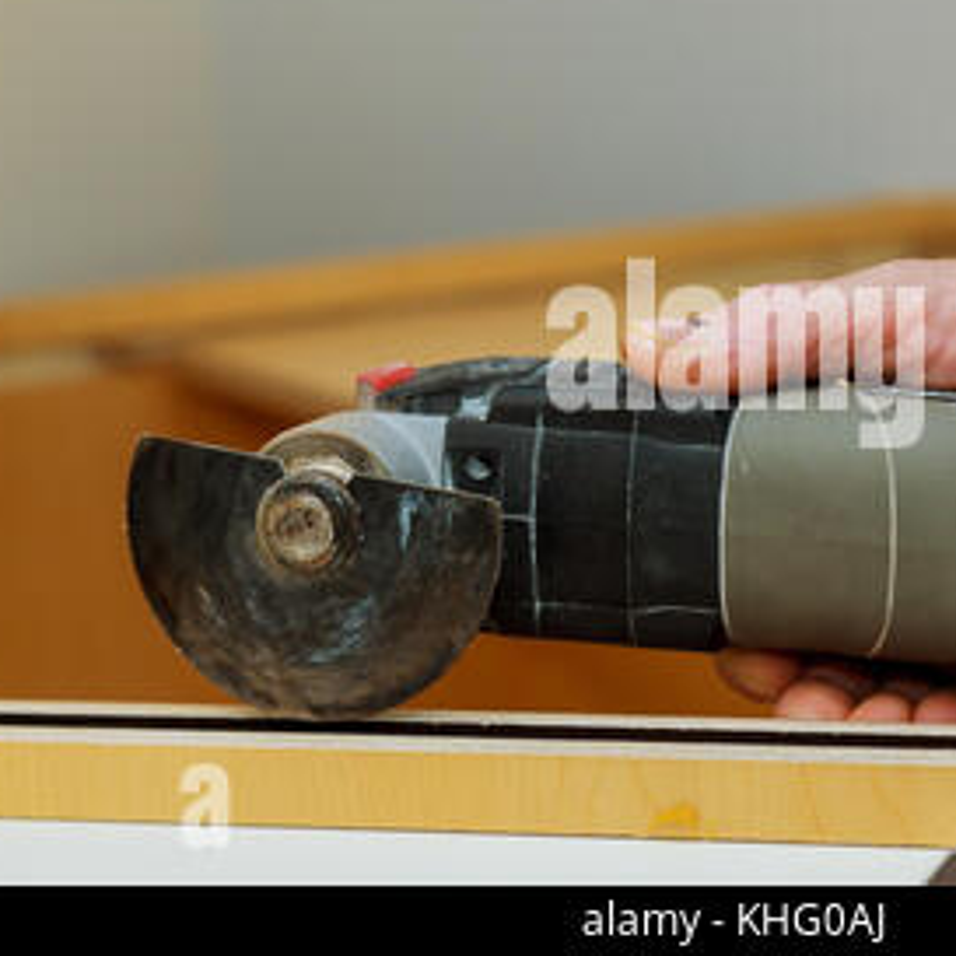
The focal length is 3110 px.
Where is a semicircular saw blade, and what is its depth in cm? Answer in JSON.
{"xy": [309, 611], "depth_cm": 69.9}
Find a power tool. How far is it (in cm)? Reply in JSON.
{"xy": [684, 527], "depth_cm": 73.5}
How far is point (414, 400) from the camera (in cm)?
74.7
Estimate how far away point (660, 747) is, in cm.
68.4
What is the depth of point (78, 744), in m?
0.685
